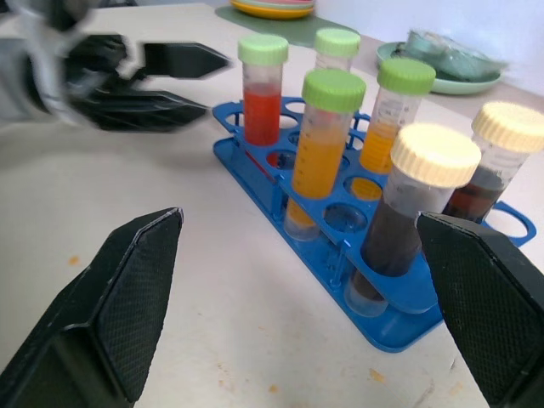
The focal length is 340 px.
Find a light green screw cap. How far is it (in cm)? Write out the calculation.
Location: (329, 89)
Opposite edges: (304, 85), (363, 95)
Apparent size = √((363 − 304)² + (95 − 85)²) = 60 px
Physical size ≈ 3.2 cm
Distance = focal length × physical size ÷ apparent size = 340 × 3.2 ÷ 60 = 18.1 cm
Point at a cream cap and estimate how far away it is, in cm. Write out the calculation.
Location: (431, 153)
Opposite edges: (397, 139), (473, 171)
Apparent size = √((473 − 397)² + (171 − 139)²) = 82 px
Physical size ≈ 3.2 cm
Distance = focal length × physical size ÷ apparent size = 340 × 3.2 ÷ 82 = 13.3 cm
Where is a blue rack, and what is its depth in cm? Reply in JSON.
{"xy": [342, 216], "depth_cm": 22.1}
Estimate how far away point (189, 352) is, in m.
0.183
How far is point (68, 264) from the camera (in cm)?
21.8
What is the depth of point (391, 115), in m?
0.219
